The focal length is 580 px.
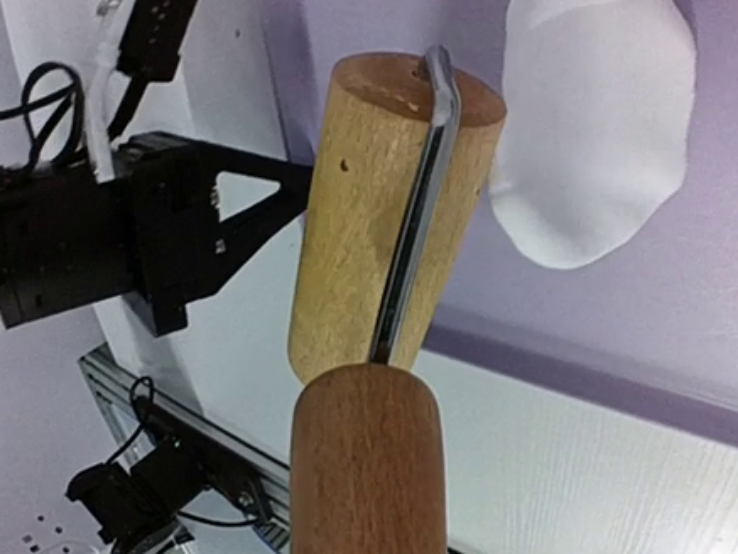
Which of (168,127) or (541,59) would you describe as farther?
(168,127)

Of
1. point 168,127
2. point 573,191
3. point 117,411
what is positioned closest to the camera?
point 573,191

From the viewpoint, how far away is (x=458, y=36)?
203mm

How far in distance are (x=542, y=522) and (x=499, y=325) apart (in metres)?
0.130

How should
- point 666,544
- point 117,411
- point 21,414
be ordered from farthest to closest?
point 117,411, point 21,414, point 666,544

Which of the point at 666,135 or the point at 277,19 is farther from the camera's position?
the point at 277,19

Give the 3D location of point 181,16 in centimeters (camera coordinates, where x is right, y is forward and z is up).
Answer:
(-7.4, 20.8, 10.4)

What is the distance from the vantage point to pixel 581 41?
6.91 inches

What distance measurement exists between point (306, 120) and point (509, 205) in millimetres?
108

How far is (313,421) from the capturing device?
9.5cm

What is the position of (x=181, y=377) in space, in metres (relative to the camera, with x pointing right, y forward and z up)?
(-0.174, 0.514, -0.091)

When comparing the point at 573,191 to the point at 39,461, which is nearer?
the point at 573,191

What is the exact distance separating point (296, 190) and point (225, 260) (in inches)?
2.06

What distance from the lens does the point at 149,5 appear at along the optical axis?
0.645 ft

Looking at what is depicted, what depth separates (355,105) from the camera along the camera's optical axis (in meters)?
0.117

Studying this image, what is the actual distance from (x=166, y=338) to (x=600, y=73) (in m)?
0.425

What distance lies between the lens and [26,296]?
193 millimetres

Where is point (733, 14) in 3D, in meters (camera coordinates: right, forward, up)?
(0.108, 0.140, 0.081)

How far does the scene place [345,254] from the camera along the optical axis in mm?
132

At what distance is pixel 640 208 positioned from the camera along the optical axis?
18.9 centimetres

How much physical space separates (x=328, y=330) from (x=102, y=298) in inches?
4.89

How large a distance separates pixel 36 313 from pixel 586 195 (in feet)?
0.691

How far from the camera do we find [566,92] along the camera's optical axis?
18.7cm
